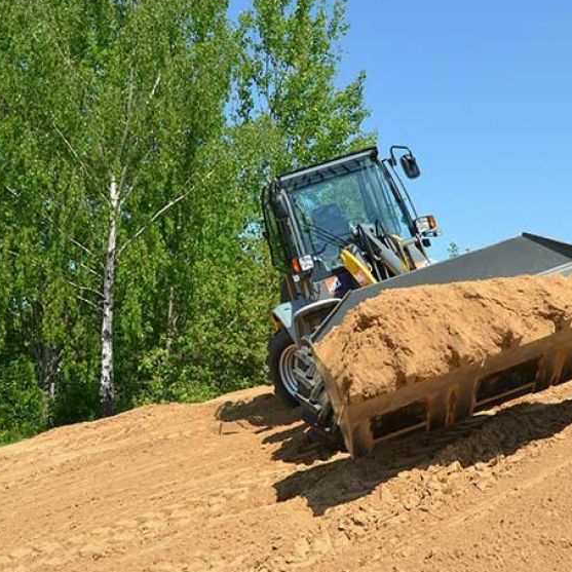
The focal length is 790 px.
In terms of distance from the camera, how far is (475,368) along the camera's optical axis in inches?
199

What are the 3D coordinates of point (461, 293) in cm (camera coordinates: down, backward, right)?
(5, -499, 111)

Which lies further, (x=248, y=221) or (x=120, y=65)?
(x=248, y=221)

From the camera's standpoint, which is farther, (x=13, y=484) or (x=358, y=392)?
(x=13, y=484)

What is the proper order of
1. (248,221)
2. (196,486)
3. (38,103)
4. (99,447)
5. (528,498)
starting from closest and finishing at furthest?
(528,498) < (196,486) < (99,447) < (38,103) < (248,221)

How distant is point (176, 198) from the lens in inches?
649

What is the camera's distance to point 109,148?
1557 centimetres

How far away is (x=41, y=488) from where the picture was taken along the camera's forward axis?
8.00 meters

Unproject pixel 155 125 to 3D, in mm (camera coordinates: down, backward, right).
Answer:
(-3214, -15899, -2618)

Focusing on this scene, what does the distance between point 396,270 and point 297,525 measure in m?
2.87

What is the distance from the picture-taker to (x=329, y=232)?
8076mm

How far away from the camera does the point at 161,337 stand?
16.7m

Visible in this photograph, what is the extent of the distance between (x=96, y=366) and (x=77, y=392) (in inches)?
52.2

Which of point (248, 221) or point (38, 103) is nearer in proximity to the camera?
point (38, 103)

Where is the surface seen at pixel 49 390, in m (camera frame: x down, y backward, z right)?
(2.31, -17.30, -5.20)

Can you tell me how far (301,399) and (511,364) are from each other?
163cm

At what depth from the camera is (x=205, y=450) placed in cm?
825

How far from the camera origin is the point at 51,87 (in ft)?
50.3

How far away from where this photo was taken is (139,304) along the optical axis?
15.5 meters

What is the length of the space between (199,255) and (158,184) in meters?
1.86

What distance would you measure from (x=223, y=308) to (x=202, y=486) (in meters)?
10.1

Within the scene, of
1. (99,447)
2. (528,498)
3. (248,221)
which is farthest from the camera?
(248,221)

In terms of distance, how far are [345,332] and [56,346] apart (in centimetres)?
1305
